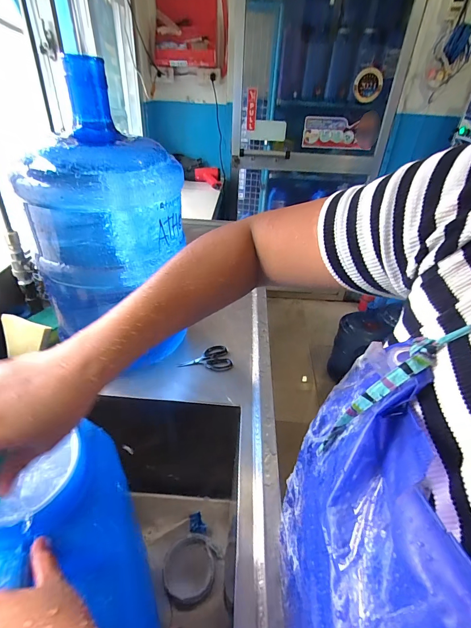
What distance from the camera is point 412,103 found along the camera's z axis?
5.315 ft

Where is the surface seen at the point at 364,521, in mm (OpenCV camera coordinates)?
(75, 120, 187)

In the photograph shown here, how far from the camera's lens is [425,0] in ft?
4.694

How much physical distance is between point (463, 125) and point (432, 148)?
31.6cm

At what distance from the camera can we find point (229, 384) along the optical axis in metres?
0.625

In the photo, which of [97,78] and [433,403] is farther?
[97,78]

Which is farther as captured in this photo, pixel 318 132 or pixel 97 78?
pixel 318 132

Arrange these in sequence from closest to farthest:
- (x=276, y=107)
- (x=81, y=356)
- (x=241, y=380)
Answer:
(x=81, y=356)
(x=241, y=380)
(x=276, y=107)

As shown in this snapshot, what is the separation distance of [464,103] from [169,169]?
184.0 centimetres

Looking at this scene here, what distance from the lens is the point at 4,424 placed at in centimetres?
23.6

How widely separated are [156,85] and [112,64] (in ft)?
0.965

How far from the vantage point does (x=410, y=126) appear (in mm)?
1724

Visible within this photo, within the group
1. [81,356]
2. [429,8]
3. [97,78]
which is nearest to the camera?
[81,356]

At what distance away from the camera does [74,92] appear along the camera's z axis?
432mm

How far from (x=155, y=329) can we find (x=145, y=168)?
27.9 cm

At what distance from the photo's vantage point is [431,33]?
146.1cm

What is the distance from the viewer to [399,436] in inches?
7.55

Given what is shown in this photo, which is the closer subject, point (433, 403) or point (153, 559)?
point (433, 403)

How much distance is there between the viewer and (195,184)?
1.864m

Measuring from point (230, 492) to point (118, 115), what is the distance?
1548mm

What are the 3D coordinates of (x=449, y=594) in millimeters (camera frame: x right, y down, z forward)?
(88, 115, 133)

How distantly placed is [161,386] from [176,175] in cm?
37.2

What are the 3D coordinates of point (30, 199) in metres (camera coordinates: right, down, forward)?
(-0.274, -0.152, 0.432)
